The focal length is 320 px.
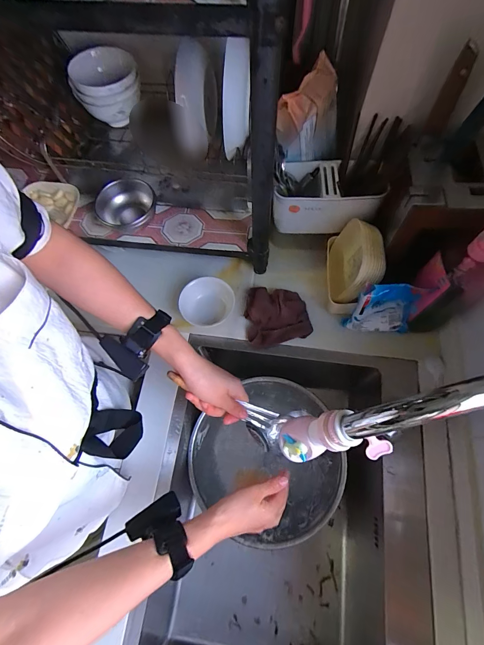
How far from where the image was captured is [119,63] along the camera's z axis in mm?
649

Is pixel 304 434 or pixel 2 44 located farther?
pixel 2 44

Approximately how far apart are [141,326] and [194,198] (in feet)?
1.325

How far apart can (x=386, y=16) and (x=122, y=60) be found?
496 millimetres

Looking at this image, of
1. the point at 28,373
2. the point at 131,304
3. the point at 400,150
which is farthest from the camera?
the point at 400,150

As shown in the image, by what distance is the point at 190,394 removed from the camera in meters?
0.436

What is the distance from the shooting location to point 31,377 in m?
0.279

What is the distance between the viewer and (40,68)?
0.640 metres

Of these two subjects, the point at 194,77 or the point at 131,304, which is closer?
the point at 131,304

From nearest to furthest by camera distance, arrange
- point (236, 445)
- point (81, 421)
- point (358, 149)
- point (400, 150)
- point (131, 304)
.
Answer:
point (81, 421)
point (131, 304)
point (400, 150)
point (358, 149)
point (236, 445)

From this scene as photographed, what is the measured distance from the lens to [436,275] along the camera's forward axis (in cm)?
49.7

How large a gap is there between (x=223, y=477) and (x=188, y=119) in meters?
0.701

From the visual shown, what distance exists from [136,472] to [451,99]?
2.475 feet

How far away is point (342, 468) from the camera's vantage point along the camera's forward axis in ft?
2.034

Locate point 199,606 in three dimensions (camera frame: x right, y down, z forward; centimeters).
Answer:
(-8.9, 59.0, 65.7)

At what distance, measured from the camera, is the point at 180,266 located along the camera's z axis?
70.2 cm

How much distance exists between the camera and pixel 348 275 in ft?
2.055

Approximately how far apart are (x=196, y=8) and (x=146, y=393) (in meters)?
0.539

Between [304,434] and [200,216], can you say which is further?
[200,216]

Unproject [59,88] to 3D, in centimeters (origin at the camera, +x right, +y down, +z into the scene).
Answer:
(-39.3, -50.4, 68.2)

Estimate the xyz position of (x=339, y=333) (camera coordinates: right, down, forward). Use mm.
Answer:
(197, 22, 639)

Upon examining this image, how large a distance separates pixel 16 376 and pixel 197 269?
472 millimetres

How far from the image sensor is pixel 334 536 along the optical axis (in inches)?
27.14
